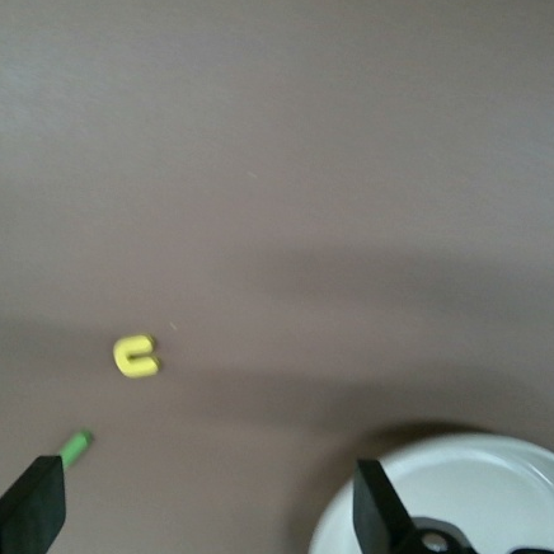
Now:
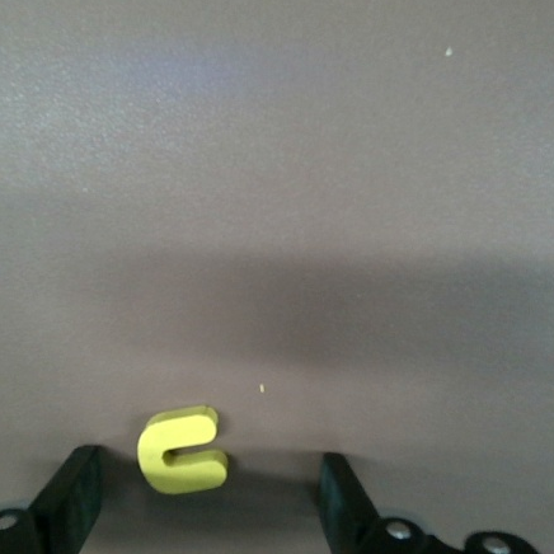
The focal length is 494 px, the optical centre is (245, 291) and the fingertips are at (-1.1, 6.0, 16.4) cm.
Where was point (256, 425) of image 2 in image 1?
[171, 345]
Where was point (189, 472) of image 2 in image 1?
[140, 367]
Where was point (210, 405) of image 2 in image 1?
[149, 334]
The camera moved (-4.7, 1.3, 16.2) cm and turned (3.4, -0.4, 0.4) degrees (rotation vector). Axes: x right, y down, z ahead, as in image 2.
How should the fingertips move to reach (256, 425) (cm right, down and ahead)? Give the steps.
In image 1: (171, 345)
Lens distortion: small
Without the rotation = (171, 345) rotated by (-3.4, 0.4, -0.4) degrees = (174, 375)
Shift in x = 174 - 256 = -82 px
Pixels from centre = 174 - 245 = -71 px
Depth = (focal length · move right - pixels from centre · move ahead) / shift = (494 · (-4.7) - (-71) · 16.2) / (-82) = (-2321.8 - (-1150.2)) / (-82) = -1171.6 / (-82) = 14.3 cm
Right of the camera = (x - centre x) · depth / focal length = (256 - 245) · 14.3 / 494 = 0.3 cm
Down from the camera = (y - centre y) · depth / focal length = (425 - 291) · 14.3 / 494 = 3.9 cm
Offset = (right, down, depth) - fingertips = (0.3, 3.9, 14.3) - (-1.1, 6.0, 16.4) = (1.4, -2.1, -2.1) cm
Between the fingers? no
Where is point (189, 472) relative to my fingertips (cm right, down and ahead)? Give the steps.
In image 1: (140, 367)
Lens distortion: small
Without the rotation = (140, 367) rotated by (-3.4, 0.4, -0.4) degrees = (143, 398)
Shift in y = 398 - 472 = -74 px
Pixels from centre = 398 - 291 = 107 px
Depth = (focal length · move down - pixels from centre · move ahead) / shift = (494 · 1.3 - 107 · 16.2) / (-74) = (642.2 - 1733.4) / (-74) = -1091.2 / (-74) = 14.7 cm
Right of the camera = (x - centre x) · depth / focal length = (189 - 245) · 14.7 / 494 = -1.7 cm
Down from the camera = (y - centre y) · depth / focal length = (472 - 291) · 14.7 / 494 = 5.4 cm
Offset = (right, down, depth) - fingertips = (-1.7, 5.4, 14.7) - (-1.1, 6.0, 16.4) = (-0.6, -0.6, -1.7) cm
Between the fingers? yes
